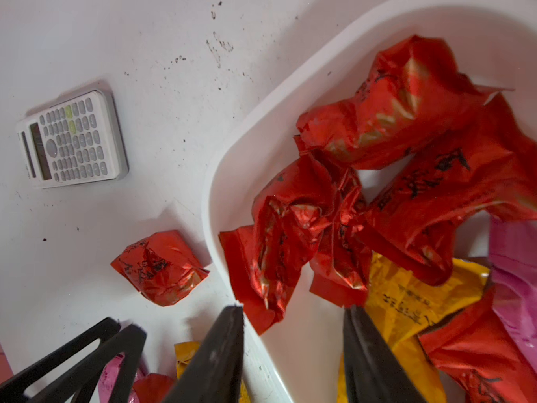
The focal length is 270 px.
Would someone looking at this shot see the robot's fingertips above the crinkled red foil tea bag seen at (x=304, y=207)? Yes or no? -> No.
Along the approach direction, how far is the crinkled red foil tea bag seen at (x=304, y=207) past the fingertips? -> 4.8 cm.
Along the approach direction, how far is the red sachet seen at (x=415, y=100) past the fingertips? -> 4.4 cm.
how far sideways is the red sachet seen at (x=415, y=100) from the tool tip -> 4.4 cm to the right.
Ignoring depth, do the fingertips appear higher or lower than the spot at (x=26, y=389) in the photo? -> Higher.
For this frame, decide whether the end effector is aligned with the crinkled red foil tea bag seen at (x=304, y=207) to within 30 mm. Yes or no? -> Yes.
